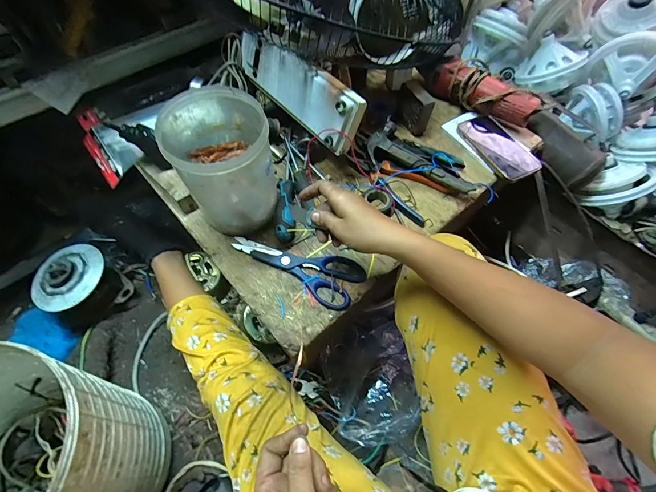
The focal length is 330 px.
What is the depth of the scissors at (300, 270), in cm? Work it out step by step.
Opposite edges: (234, 237), (346, 309)
Real size across the view ≈ 20.8 cm
Size in the image = √((346 − 234)² + (309 − 237)²) = 133 px
Distance from the camera = focal length × real size ÷ size in the image = 330 × 20.8 ÷ 133 = 51.6 cm
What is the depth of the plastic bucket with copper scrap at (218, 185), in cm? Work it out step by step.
Opposite edges: (219, 84), (219, 232)
Real size across the view ≈ 21.6 cm
Size in the image = 232 − 84 = 148 px
Distance from the camera = focal length × real size ÷ size in the image = 330 × 21.6 ÷ 148 = 48.2 cm
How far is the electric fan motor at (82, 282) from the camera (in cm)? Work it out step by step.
Opposite edges: (47, 258), (106, 316)
Real size across the view ≈ 18.5 cm
Size in the image = √((106 − 47)² + (316 − 258)²) = 83 px
Distance from the camera = focal length × real size ÷ size in the image = 330 × 18.5 ÷ 83 = 73.6 cm
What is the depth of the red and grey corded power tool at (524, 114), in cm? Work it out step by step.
Opposite edges: (438, 64), (598, 173)
Real size across the view ≈ 39.9 cm
Size in the image = √((598 − 438)² + (173 − 64)²) = 194 px
Distance from the camera = focal length × real size ÷ size in the image = 330 × 39.9 ÷ 194 = 67.9 cm
